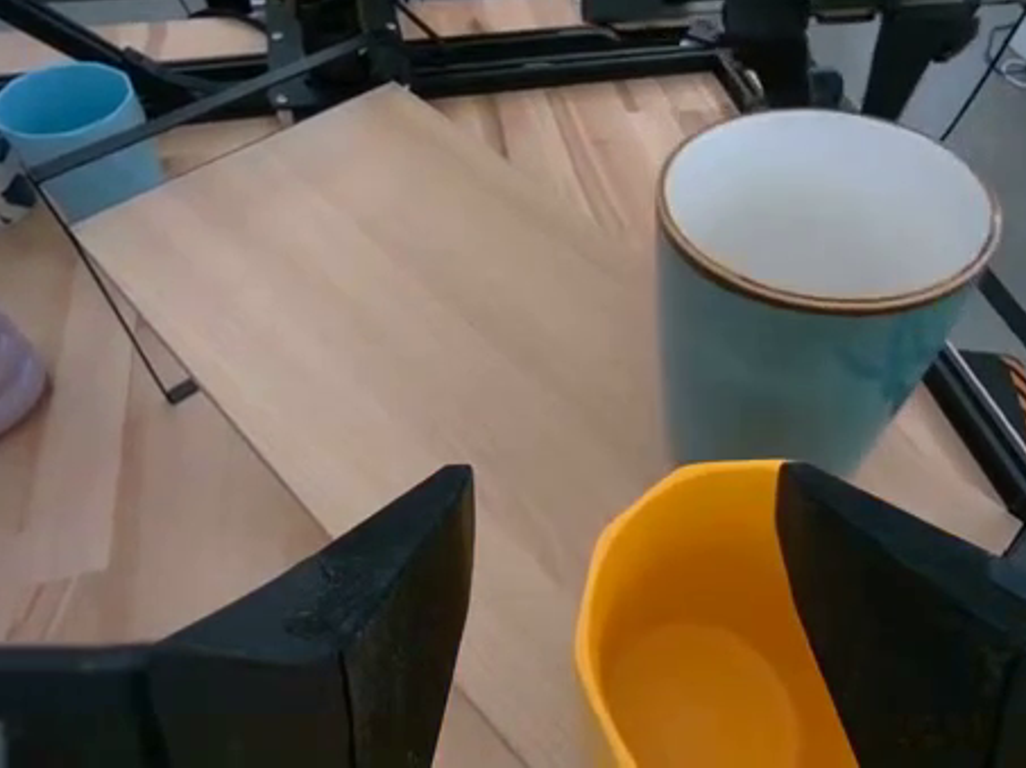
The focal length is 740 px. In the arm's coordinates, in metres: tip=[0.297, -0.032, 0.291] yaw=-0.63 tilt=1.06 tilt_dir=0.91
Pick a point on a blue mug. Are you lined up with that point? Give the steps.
Blue mug: at (830, 225)
Going straight down, the gripper lands at: (602, 634)
Error right in the image ≈ 0.070 m
Error up in the image ≈ 0.116 m
Image right, in the arm's axes = (cos(yaw), sin(yaw)) = (cos(-0.63), sin(-0.63)) = (0.808, -0.589)
Image up, in the arm's axes = (-sin(yaw), cos(yaw)) = (0.589, 0.808)
Move = error right × image right + error up × image up = 0.070 × (0.808, -0.589) + 0.116 × (0.589, 0.808) = (0.125, 0.052) m
Goal = tip + move = (0.297, -0.032) + (0.125, 0.052) = (0.422, 0.020) m
Length of the move = √(0.125² + 0.052²) = 0.135 m
Lined up (within 0.02 m)? 0.135 ≥ 0.02, so no
